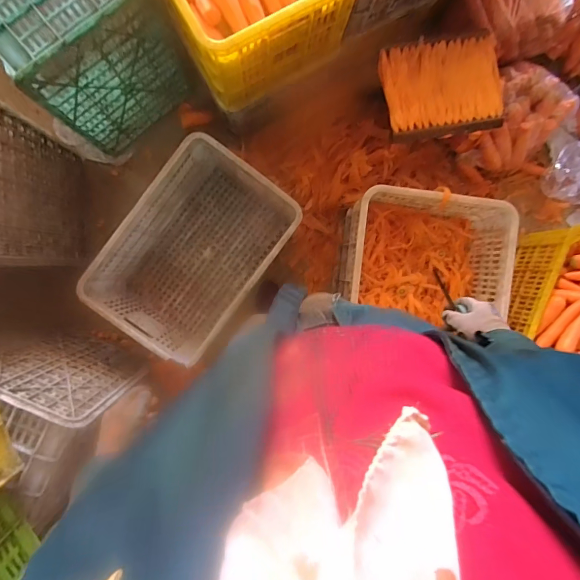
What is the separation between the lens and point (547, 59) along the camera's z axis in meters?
1.43

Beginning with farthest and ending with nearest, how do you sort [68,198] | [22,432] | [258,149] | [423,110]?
[258,149], [68,198], [423,110], [22,432]

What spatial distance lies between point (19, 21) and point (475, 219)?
1.22 m

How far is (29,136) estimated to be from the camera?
968 mm

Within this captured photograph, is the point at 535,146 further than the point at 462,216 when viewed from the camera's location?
Yes

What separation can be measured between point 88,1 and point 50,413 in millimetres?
825

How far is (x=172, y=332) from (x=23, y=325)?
431mm

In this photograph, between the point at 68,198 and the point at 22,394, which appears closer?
the point at 22,394

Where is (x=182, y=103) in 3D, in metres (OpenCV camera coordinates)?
(-0.351, -0.616, 1.268)

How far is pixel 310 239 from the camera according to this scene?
1284 mm

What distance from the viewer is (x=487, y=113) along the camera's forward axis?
1.04m

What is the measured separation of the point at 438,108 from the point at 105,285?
3.459ft

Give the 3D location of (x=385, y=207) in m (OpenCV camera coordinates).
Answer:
(0.288, -0.248, 1.143)

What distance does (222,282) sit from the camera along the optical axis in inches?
50.34

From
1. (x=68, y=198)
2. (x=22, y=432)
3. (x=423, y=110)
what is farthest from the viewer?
(x=68, y=198)

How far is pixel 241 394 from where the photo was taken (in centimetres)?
26.5

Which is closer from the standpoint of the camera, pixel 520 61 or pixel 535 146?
pixel 520 61

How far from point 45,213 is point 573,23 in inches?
71.52

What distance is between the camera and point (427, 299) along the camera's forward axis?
1182mm

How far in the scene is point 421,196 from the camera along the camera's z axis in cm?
102.4

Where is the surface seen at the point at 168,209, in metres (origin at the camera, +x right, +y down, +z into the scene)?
(-0.368, -0.244, 1.174)

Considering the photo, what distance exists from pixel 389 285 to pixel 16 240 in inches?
38.16

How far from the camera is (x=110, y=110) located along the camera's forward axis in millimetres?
1036
